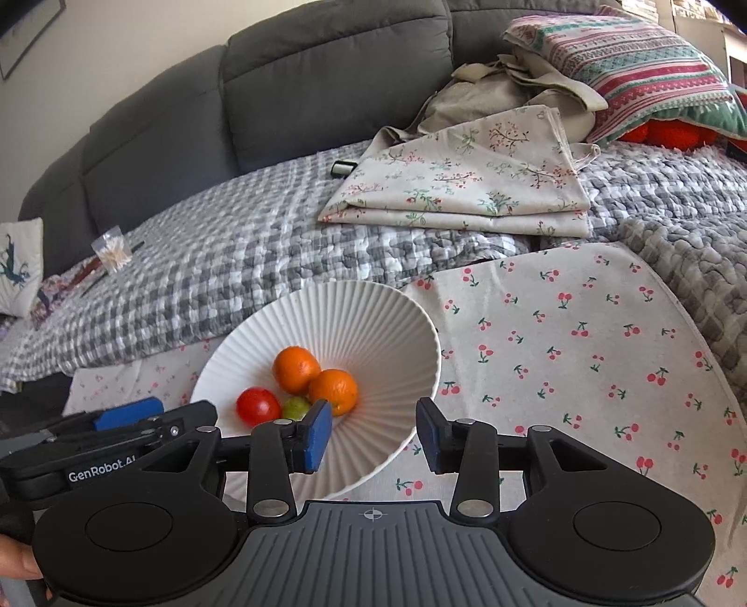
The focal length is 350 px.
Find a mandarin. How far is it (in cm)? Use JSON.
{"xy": [294, 367], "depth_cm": 27.1}
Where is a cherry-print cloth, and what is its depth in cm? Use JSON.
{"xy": [572, 338], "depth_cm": 24.7}
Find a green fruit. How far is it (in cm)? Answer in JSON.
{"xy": [297, 405], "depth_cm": 25.5}
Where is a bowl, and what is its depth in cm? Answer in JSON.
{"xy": [367, 329], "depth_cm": 30.0}
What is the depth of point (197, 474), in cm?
6.4
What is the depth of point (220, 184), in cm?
79.2
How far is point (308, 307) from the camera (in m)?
0.33
